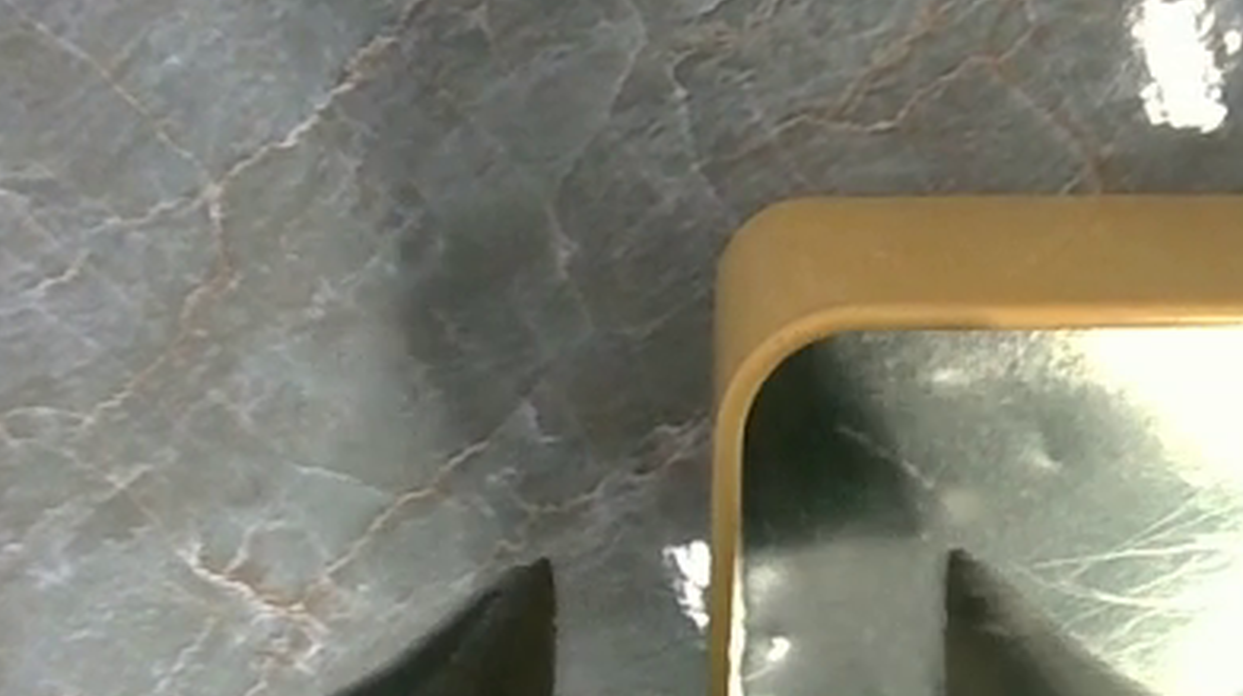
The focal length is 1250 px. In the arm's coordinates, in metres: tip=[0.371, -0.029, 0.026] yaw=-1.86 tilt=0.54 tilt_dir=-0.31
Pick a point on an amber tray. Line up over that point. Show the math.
Amber tray: at (1184, 414)
Going straight down, the gripper lands at: (748, 539)
Gap right in the picture ≈ 0.056 m
Gap up in the picture ≈ 0.017 m
Picture right, in the arm's axes = (cos(yaw), sin(yaw)) = (cos(-1.86), sin(-1.86)) = (-0.285, -0.958)
Picture up, in the arm's axes = (-sin(yaw), cos(yaw)) = (0.958, -0.285)
Move = gap right · picture right + gap up · picture up = 0.056 · (-0.285, -0.958) + 0.017 · (0.958, -0.285) = (0.000, -0.058) m
Target = tip + move = (0.371, -0.029) + (0.000, -0.058) = (0.371, -0.087) m
Distance to move = √(0.000² + (-0.058)²) = 0.058 m
Lined up before the move (within 0.02 m)? 0.058 ≥ 0.02, so no
